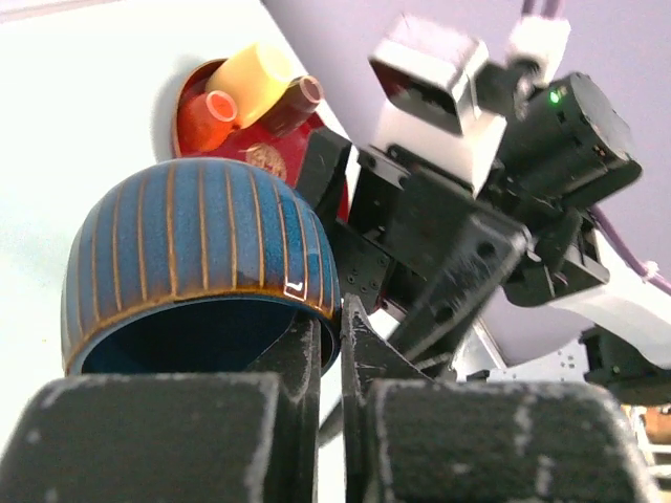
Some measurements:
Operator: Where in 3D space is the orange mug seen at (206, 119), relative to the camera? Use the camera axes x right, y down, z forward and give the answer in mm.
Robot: (-155, -157, 474)
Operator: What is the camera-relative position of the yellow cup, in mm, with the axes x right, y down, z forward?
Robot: (-100, -211, 487)
